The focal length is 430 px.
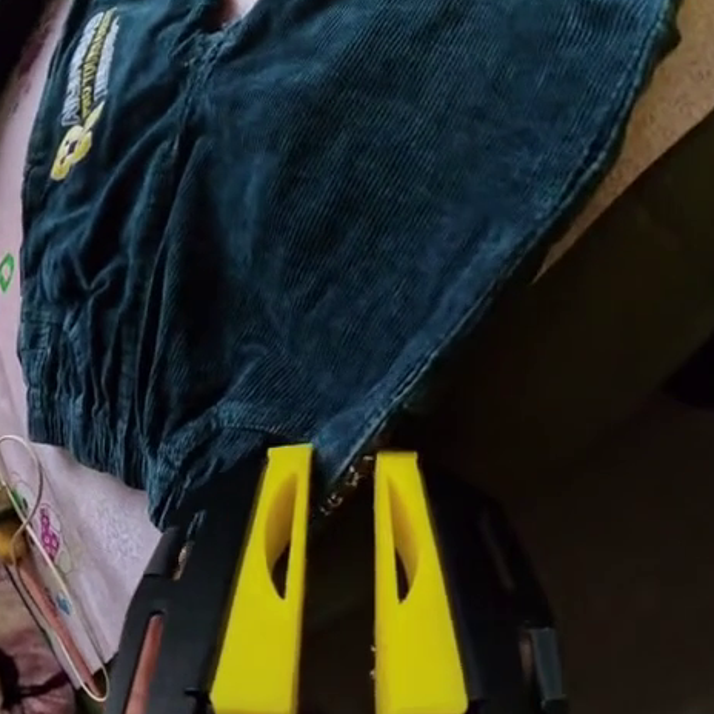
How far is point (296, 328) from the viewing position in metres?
0.198

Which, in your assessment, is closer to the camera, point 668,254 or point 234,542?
point 234,542

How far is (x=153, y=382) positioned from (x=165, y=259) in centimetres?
6.7

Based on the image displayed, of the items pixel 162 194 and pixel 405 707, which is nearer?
pixel 405 707

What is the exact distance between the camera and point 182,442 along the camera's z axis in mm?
211

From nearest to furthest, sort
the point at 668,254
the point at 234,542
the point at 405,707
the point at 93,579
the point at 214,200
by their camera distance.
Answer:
the point at 405,707
the point at 234,542
the point at 668,254
the point at 214,200
the point at 93,579

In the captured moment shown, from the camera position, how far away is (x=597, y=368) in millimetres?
167

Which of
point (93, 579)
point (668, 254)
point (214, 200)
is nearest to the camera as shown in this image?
point (668, 254)

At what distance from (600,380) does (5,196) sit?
1.804 ft

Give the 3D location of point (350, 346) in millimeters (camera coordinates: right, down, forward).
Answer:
(-3, -5, 188)

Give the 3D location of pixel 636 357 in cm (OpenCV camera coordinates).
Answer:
(11.6, -0.5, 16.2)

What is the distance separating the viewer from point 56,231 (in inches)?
11.11

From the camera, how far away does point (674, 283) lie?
0.504 feet

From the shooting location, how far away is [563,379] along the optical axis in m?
0.172

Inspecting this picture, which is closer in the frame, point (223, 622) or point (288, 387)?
point (223, 622)

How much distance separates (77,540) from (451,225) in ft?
1.278

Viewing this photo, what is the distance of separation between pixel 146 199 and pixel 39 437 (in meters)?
0.206

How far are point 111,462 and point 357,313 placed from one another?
7.72 inches

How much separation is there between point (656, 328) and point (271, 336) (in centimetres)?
17.1

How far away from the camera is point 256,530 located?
3.39 inches

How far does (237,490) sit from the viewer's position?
0.098 meters

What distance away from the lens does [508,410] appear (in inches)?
7.07

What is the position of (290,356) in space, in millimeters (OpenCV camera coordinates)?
(-31, -1, 201)
